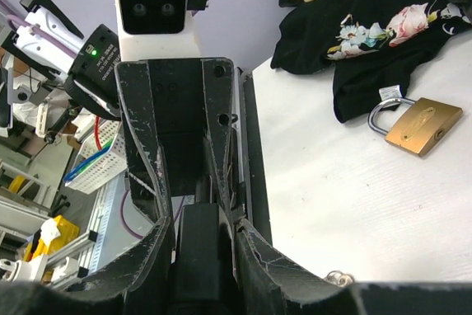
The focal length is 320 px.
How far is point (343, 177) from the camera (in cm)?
43.5
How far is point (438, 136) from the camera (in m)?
0.363
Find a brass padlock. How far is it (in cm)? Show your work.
Location: (423, 124)
Opposite edges: (401, 147), (423, 98)
Apparent size = √((423 - 401)² + (147 - 98)²) = 54 px
Actual size ≈ 6.8 cm
Distance from the camera = focal length × actual size / apparent size = 320 × 6.8 / 54 = 40.3 cm
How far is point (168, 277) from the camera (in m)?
0.100
